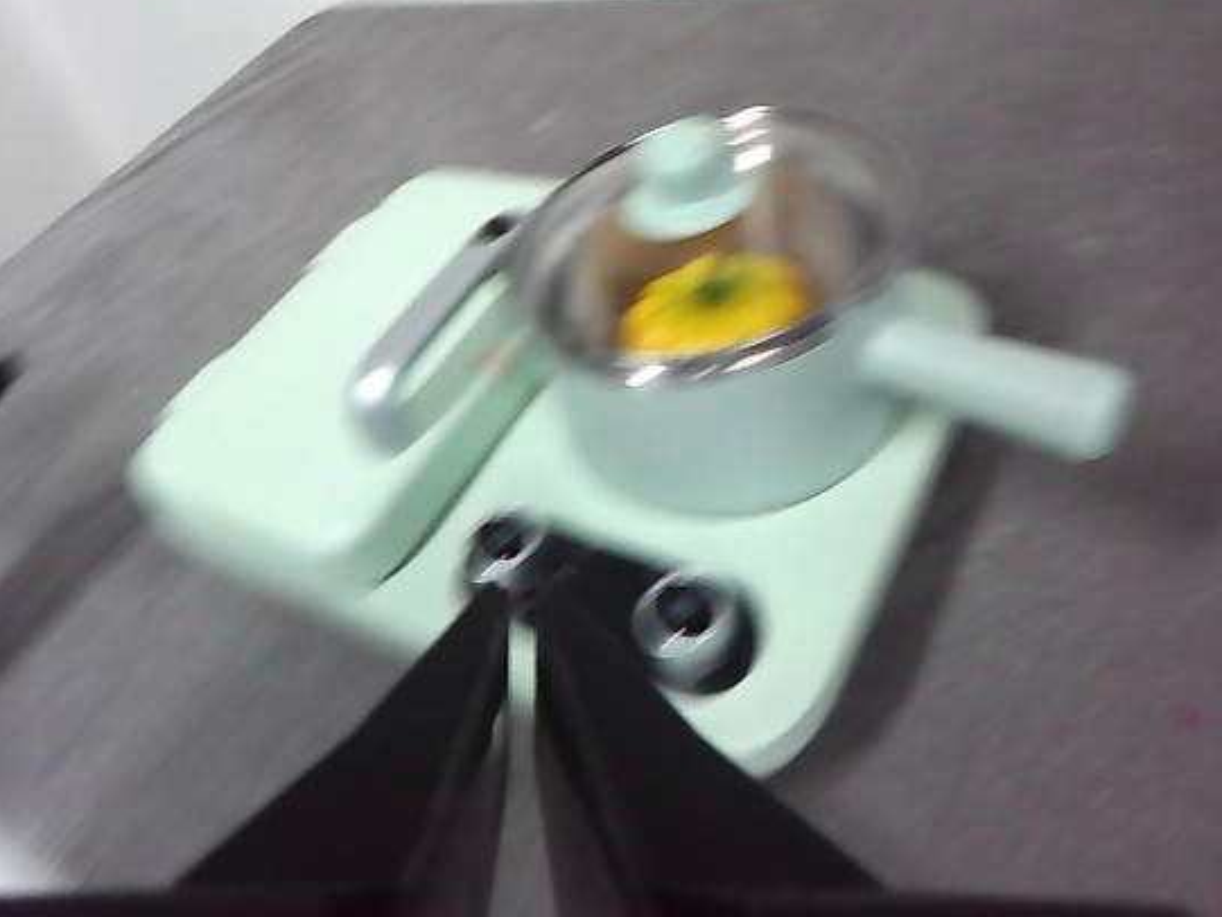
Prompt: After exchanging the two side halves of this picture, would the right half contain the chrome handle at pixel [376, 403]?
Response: Yes

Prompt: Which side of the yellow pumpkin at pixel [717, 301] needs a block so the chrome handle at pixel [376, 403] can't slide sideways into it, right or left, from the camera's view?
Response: Left

